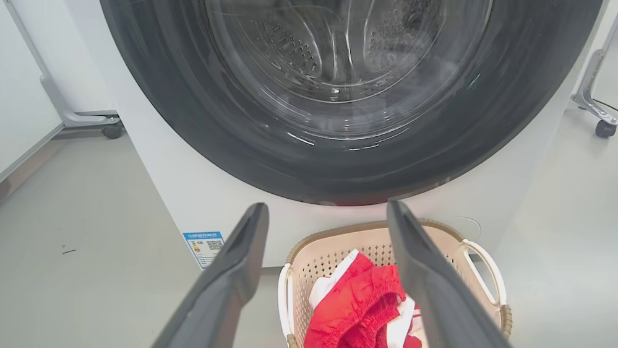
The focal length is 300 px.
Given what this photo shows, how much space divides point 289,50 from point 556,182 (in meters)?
0.764

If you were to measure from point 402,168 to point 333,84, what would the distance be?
0.471ft

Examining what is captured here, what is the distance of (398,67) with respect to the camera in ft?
1.240

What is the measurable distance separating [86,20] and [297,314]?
1.416 feet

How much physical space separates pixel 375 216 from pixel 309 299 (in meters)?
0.163

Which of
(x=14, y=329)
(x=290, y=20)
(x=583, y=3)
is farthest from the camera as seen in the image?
(x=14, y=329)

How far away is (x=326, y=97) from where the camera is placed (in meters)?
0.411

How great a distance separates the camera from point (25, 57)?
86.3cm

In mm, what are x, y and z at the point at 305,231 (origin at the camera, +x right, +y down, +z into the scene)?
(-4, 97, 513)

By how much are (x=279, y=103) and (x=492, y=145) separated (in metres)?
0.269

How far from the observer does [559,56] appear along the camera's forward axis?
0.281 m

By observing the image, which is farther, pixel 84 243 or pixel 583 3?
pixel 84 243

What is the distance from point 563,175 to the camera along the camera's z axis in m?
0.748

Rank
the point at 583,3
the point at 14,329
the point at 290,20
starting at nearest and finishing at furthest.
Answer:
the point at 583,3 → the point at 290,20 → the point at 14,329

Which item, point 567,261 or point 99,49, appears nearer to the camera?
point 99,49

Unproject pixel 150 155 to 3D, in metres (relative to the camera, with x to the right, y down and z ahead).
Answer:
(-0.218, -0.024, 0.423)

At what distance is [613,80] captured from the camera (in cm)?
118.1

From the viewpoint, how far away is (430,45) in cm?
35.5

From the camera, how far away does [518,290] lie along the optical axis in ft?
1.724

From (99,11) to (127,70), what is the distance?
0.064 metres

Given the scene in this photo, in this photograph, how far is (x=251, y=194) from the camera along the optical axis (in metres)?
0.463

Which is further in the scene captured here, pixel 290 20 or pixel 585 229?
pixel 585 229

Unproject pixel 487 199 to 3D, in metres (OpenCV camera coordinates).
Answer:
(0.283, 0.041, 0.465)
